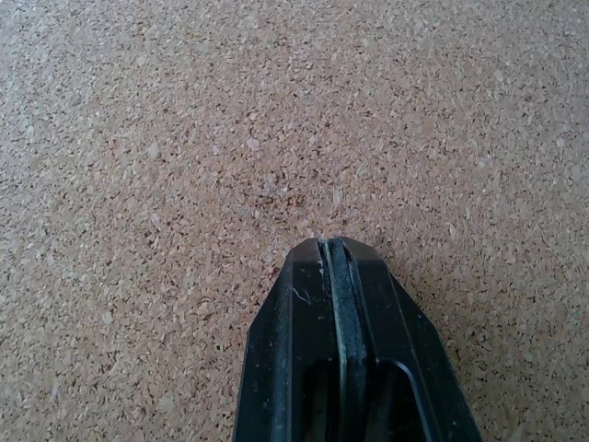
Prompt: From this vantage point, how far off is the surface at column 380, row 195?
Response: Around 112 millimeters

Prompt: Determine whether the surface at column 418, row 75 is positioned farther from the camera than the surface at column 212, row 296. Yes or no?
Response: Yes

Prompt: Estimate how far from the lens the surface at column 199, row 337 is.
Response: Around 99 millimeters

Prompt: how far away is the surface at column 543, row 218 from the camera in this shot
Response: Around 108 millimeters

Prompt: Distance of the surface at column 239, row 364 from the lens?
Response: Around 97 millimeters

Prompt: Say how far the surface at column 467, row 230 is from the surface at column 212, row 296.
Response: Around 77 millimeters

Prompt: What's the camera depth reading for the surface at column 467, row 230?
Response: Around 107 millimeters

